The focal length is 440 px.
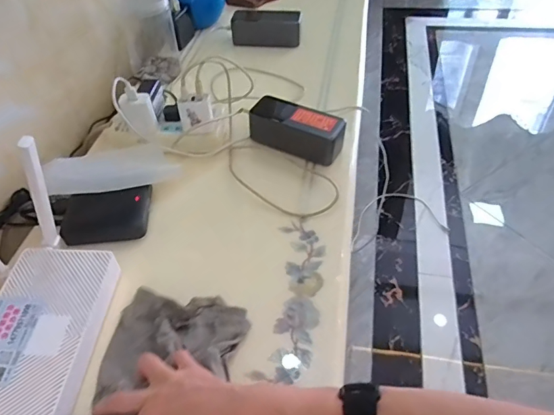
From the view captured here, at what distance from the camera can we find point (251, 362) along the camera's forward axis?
0.425 m

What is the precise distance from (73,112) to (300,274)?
18.03 inches

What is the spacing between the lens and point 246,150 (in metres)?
0.640

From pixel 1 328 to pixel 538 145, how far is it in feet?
5.305

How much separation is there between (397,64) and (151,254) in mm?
1602

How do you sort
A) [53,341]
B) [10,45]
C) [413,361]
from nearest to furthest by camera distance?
[53,341] → [10,45] → [413,361]

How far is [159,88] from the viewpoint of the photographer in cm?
66.3

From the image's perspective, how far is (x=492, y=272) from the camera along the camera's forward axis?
3.593 feet

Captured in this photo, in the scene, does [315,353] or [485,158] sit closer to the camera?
[315,353]

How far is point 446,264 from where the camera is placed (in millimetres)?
1120

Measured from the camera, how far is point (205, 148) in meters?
0.619

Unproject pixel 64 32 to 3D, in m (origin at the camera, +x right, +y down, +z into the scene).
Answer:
(-0.308, -0.254, 0.635)

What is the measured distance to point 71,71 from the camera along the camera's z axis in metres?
0.668

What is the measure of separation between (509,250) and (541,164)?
431 mm

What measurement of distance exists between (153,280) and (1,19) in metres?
0.376

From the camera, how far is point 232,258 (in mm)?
515

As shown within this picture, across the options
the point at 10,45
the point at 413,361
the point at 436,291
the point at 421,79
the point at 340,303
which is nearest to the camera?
the point at 340,303

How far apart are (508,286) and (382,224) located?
0.327 meters

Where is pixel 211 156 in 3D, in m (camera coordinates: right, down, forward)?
(-0.091, -0.070, 0.616)

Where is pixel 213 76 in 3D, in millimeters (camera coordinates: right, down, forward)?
(-110, -225, 762)

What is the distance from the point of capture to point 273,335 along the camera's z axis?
0.448 m

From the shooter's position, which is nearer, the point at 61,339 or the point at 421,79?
the point at 61,339

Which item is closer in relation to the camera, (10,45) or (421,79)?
(10,45)
